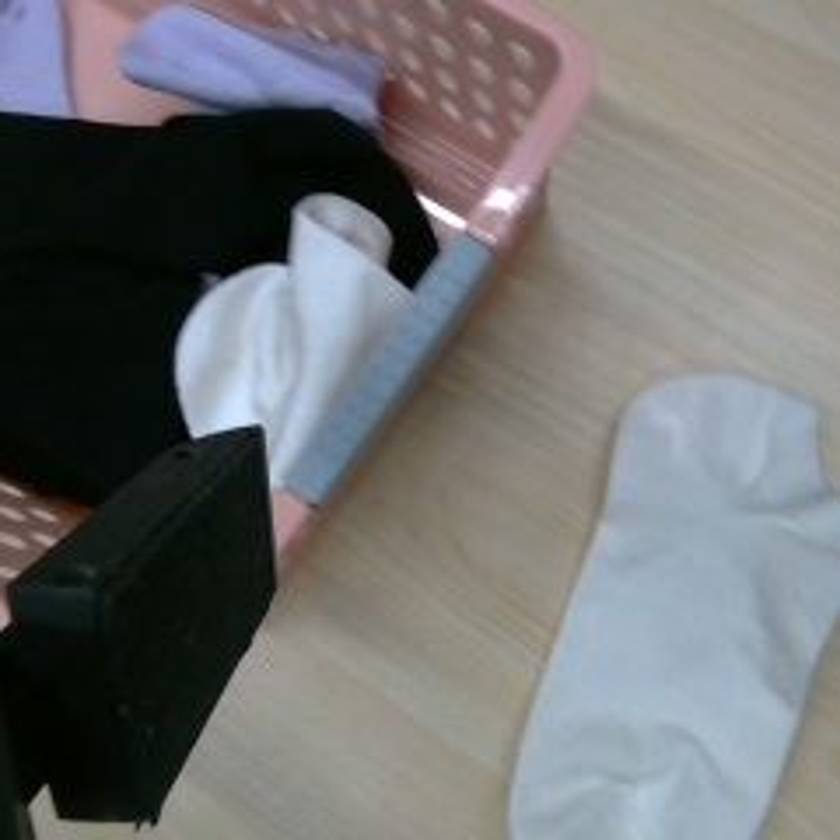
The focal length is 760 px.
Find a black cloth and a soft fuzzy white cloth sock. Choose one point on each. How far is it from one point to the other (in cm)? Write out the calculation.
Black cloth: at (75, 218), depth ≈ 25.6 cm
Soft fuzzy white cloth sock: at (726, 558), depth ≈ 25.8 cm
Gap across the image ≈ 24.9 cm
Depth gap = 25.8 − 25.6 = 0.2 cm
Distance = √(gap across the image² + depth gap²) = √(24.9² + 0.2²) = 24.9 cm
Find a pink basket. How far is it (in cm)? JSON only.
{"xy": [491, 68], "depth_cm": 23.5}
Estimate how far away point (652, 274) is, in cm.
28.0
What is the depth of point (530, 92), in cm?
23.6
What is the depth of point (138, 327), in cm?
25.6
